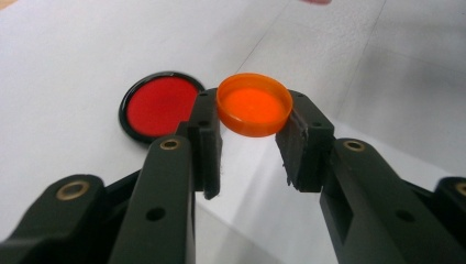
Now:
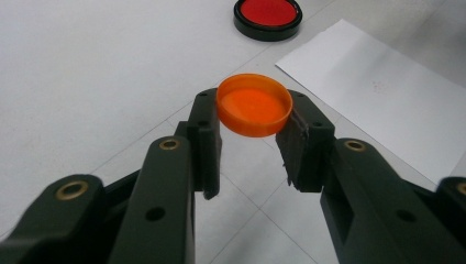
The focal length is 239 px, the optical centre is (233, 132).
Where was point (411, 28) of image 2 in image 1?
[346, 75]
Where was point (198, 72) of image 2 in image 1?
hidden
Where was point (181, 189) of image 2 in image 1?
on the gripper
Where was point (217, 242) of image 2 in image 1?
out of view
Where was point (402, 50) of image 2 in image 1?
[341, 114]
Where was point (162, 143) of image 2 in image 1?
on the gripper
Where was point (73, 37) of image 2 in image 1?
out of view
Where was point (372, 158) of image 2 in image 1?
on the gripper
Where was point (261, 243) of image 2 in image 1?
out of view
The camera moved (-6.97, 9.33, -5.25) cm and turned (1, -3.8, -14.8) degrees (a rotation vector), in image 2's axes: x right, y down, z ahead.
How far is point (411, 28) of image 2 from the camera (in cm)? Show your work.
Same point in image 1: (346, 75)
Lens distortion: small
Corrected for the turn = (346, 75) rotated by (-1, 3.8, 14.8) degrees = (376, 111)
Parallax in y = 111 - 28 = 83 px
Pixels from centre = 111 - 132 = -21 px
Depth = (focal length * move down - pixels from centre * move ahead) / parallax = (239 * 9.33 - (-21) * (-5.25)) / 83 = (2229.87 - 110.25) / 83 = 2119.62 / 83 = 25.5 cm
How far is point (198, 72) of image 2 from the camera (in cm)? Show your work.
Same point in image 1: hidden, so can't triangulate
Depth: about 20.5 cm
